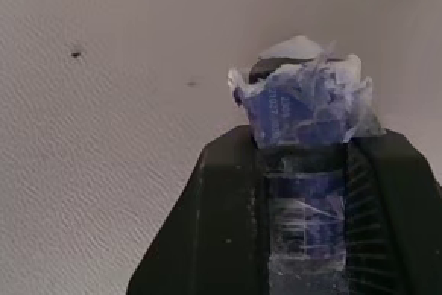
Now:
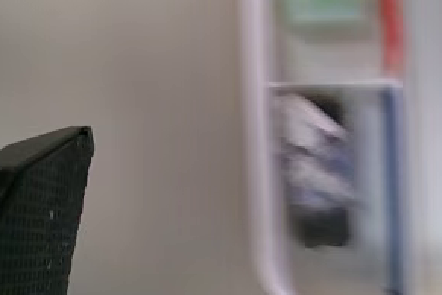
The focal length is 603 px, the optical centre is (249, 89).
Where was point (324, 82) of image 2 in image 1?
out of view
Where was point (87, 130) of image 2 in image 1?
on the gripper
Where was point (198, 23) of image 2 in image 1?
out of view
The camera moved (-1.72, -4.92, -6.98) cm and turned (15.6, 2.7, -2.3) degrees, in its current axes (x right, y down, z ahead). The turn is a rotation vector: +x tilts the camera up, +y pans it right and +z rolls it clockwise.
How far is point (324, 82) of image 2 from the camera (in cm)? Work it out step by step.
In image 1: out of view, so can't triangulate
Estimated depth ≈ 16.1 cm
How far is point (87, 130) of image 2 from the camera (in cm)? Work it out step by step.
In image 1: it moves with the camera, so can't triangulate
Estimated depth ≈ 10.2 cm
